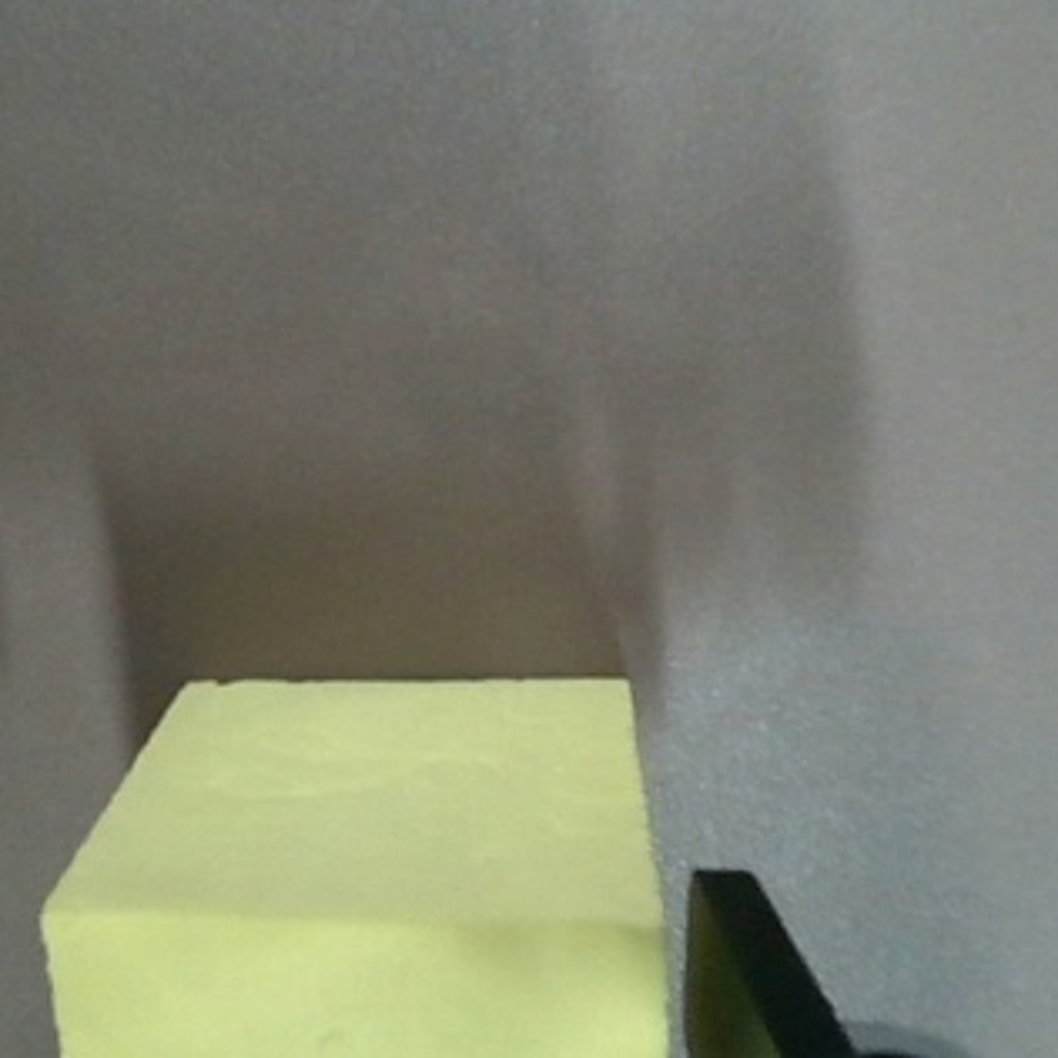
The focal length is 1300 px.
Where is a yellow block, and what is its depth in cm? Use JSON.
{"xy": [353, 932], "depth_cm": 12.8}
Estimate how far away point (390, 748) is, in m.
0.16
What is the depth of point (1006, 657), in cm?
17.5
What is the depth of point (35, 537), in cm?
18.6
